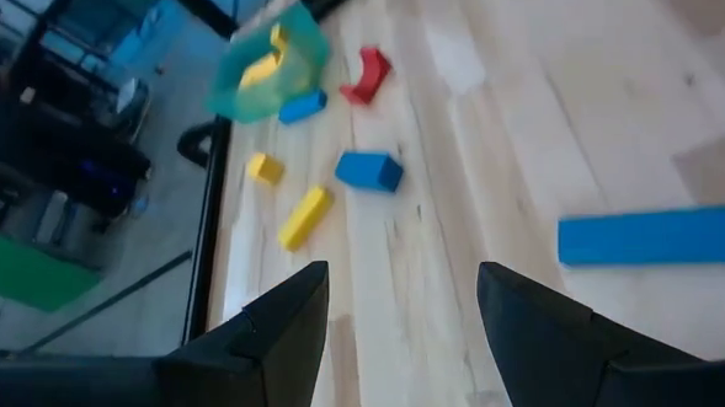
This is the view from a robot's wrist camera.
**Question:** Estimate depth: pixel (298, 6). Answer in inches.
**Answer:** Somewhere near 21.1 in.

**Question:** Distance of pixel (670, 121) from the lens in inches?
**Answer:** I'd say 10.2 in.

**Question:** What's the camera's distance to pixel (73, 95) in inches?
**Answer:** Around 140.2 in.

